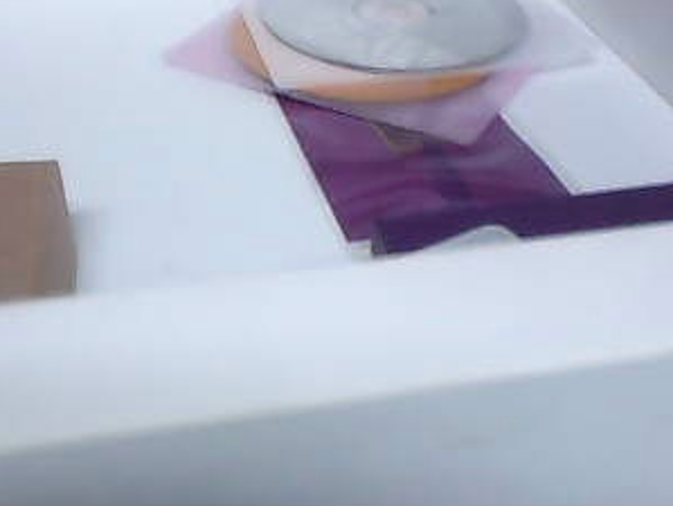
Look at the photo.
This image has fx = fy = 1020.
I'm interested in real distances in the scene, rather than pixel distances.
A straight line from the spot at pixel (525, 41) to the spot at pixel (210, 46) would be 142 mm long.
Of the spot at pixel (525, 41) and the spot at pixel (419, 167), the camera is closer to the spot at pixel (419, 167).
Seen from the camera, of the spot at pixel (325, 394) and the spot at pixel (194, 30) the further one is the spot at pixel (194, 30).
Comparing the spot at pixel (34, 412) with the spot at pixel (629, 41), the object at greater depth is the spot at pixel (629, 41).
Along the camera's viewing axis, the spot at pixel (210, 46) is 463 mm out.
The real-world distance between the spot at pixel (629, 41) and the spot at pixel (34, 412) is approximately 427 mm.
